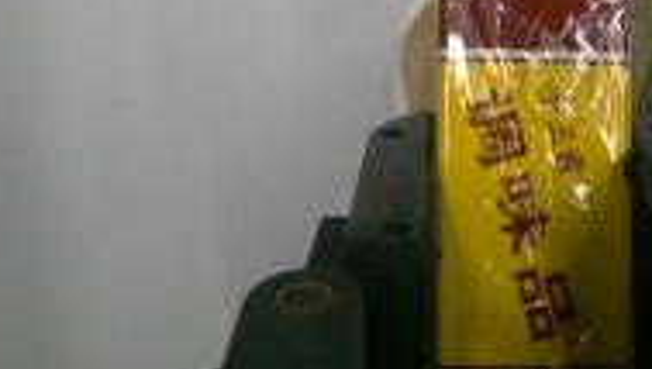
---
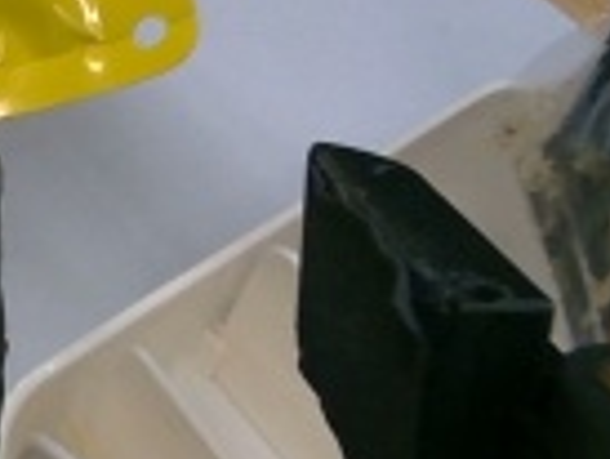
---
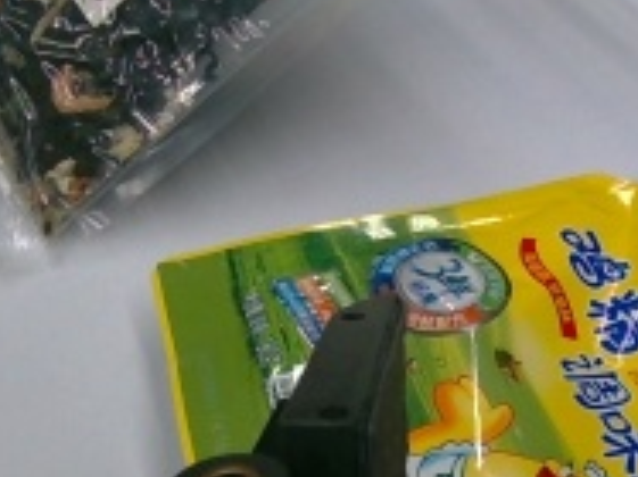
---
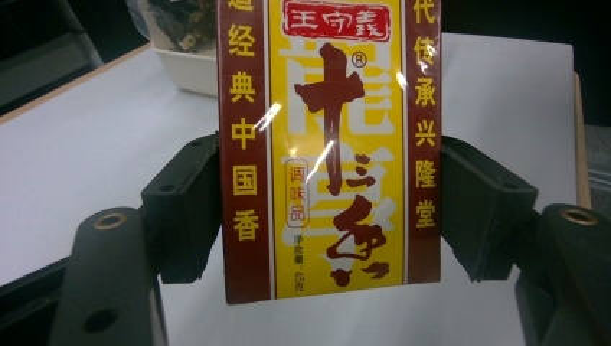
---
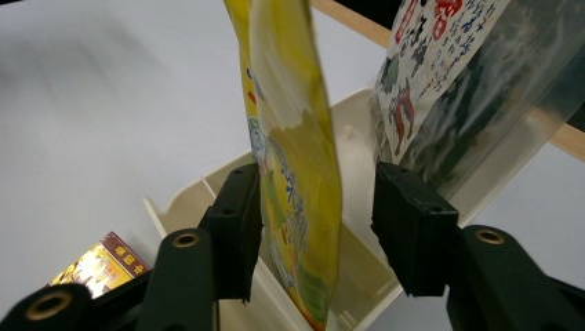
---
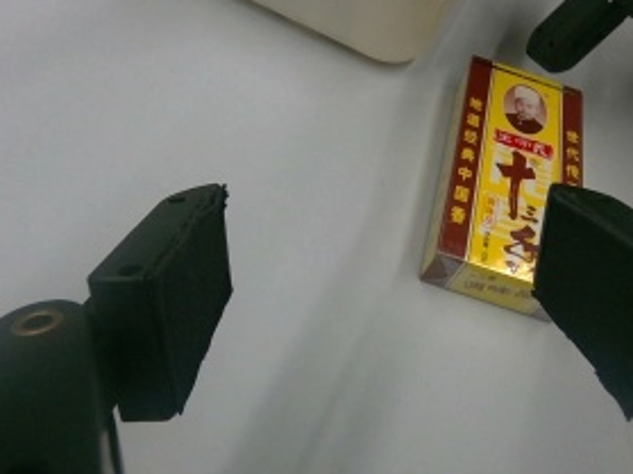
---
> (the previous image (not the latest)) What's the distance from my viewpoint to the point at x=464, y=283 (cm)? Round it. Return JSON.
{"result_cm": 7}
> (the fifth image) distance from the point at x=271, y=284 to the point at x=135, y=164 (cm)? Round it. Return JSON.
{"result_cm": 19}
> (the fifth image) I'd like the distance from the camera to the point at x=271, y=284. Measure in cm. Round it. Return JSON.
{"result_cm": 20}
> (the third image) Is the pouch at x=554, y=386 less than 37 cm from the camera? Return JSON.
{"result": true}
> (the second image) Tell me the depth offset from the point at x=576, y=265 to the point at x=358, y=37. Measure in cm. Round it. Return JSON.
{"result_cm": 12}
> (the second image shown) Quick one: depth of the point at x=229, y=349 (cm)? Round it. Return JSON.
{"result_cm": 26}
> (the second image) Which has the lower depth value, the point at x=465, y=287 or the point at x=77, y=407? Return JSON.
{"result": "point at x=465, y=287"}
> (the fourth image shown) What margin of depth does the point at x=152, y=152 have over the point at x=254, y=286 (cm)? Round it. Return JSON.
{"result_cm": 19}
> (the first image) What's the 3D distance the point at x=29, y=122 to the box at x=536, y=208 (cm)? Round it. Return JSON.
{"result_cm": 17}
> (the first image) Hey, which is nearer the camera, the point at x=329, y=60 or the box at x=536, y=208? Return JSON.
{"result": "box at x=536, y=208"}
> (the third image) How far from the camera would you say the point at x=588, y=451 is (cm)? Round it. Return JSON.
{"result_cm": 18}
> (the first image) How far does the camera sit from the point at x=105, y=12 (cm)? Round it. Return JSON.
{"result_cm": 22}
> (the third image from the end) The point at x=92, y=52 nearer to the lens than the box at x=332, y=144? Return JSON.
{"result": false}
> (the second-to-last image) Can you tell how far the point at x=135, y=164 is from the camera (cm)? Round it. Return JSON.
{"result_cm": 29}
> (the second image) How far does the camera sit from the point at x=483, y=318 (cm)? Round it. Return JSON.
{"result_cm": 8}
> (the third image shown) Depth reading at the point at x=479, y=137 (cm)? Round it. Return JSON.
{"result_cm": 29}
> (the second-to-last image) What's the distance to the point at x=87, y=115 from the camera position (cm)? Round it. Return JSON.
{"result_cm": 34}
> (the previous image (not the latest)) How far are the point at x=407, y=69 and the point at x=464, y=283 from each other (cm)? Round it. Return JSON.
{"result_cm": 14}
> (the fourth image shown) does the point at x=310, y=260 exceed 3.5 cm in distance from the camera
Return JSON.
{"result": true}
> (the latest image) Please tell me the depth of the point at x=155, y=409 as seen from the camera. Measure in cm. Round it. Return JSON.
{"result_cm": 8}
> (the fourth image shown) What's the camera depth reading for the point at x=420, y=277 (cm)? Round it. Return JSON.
{"result_cm": 8}
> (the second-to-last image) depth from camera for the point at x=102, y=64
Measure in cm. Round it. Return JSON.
{"result_cm": 39}
